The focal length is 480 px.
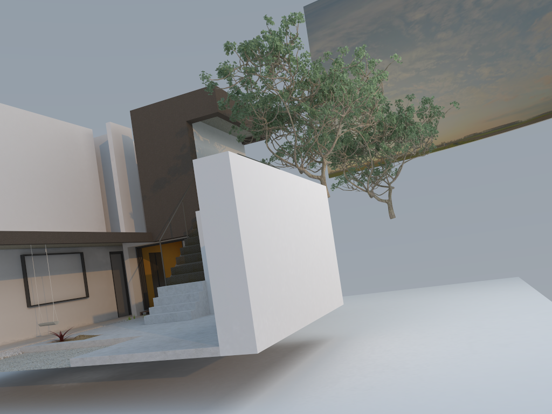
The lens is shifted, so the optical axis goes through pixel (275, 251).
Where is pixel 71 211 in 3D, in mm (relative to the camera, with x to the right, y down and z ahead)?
(-5709, -1128, 13281)

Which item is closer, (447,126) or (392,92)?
(447,126)

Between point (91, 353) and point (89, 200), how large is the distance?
8435mm

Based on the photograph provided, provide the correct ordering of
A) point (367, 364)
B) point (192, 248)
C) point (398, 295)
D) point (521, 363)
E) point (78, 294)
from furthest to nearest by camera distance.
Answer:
1. point (398, 295)
2. point (78, 294)
3. point (192, 248)
4. point (367, 364)
5. point (521, 363)

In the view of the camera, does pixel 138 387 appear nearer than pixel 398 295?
Yes

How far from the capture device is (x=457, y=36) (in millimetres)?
20101

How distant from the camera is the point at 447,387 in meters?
5.27

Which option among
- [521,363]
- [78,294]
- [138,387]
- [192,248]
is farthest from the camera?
[78,294]

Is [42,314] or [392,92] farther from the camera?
[392,92]

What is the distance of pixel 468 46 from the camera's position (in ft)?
65.0

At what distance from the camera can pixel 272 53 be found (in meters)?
9.47

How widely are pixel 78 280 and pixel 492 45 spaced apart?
17.8m

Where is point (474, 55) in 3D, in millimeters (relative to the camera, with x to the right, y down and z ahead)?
(8207, -8106, 19663)

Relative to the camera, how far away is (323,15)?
23772 mm

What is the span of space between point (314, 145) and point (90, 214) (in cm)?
681

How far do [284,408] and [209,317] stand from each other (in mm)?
4342

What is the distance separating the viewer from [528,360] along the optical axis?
586 cm

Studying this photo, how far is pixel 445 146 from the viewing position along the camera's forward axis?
68.3ft

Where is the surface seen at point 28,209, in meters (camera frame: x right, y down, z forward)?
(-6.22, -1.06, 11.98)

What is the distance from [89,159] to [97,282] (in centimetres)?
370

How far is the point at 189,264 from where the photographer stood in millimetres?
10903

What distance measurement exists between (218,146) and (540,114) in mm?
12465

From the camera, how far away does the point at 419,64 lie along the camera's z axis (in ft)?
69.8
